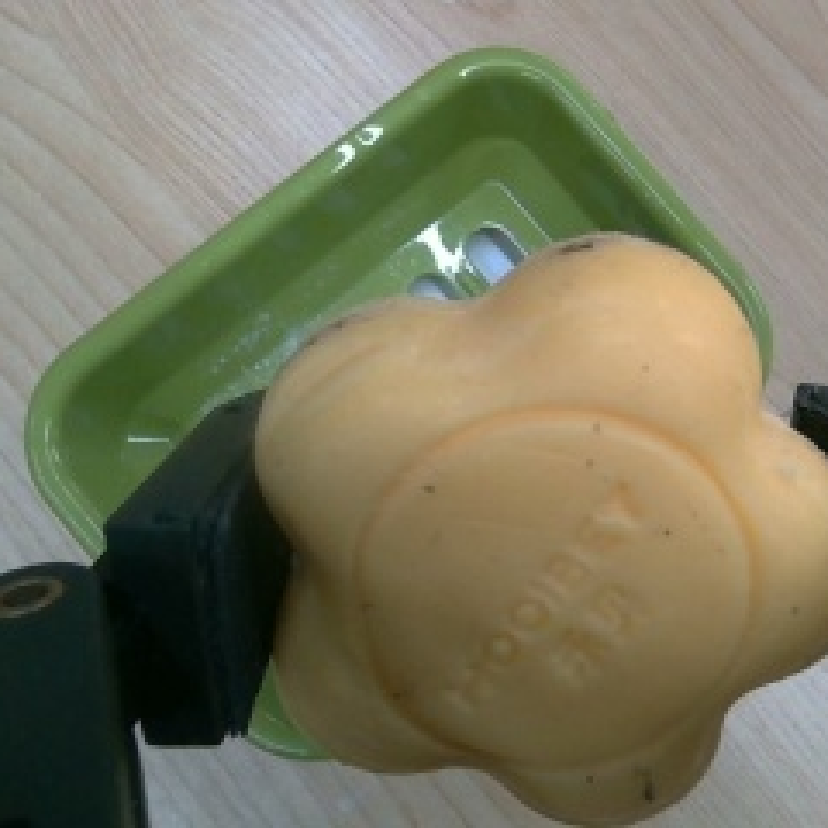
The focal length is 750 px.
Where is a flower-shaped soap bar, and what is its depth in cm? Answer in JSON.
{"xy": [581, 536], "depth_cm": 6.2}
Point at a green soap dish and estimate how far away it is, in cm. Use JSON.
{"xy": [495, 163], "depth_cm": 16.8}
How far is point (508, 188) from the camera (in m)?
0.17
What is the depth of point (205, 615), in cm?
6.7
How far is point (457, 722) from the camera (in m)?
0.07
